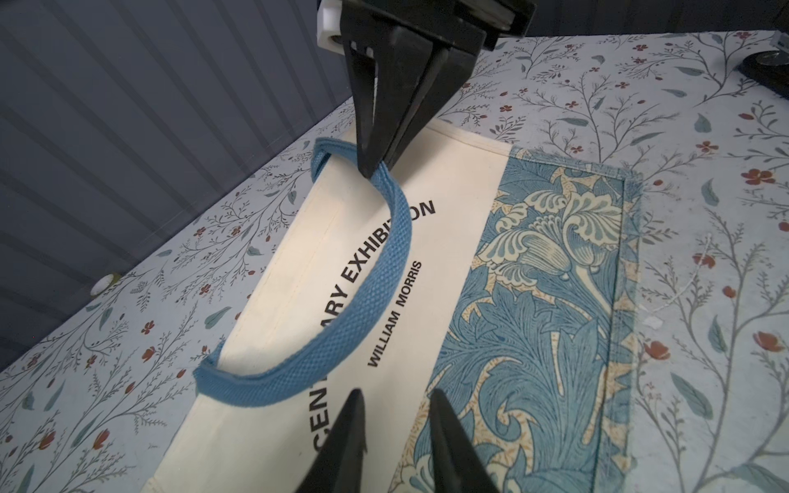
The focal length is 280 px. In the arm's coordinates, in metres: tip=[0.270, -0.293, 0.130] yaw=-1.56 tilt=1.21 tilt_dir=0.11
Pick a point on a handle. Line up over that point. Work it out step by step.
Handle: at (375, 290)
Where the gripper would land: (442, 452)
Error right in the image ≈ -0.014 m
Error up in the image ≈ 0.055 m
Image right, in the arm's axes = (cos(yaw), sin(yaw)) = (cos(-1.56), sin(-1.56)) = (0.011, -1.000)
Image up, in the arm's axes = (-sin(yaw), cos(yaw)) = (1.000, 0.011)
Move = error right × image right + error up × image up = -0.014 × (0.011, -1.000) + 0.055 × (1.000, 0.011) = (0.055, 0.015) m
New position = tip + move = (0.270, -0.293) + (0.055, 0.015) = (0.325, -0.278) m
Length of the move = √(0.055² + 0.015²) = 0.057 m
Already lined up (within 0.02 m)? 0.057 ≥ 0.02, so no
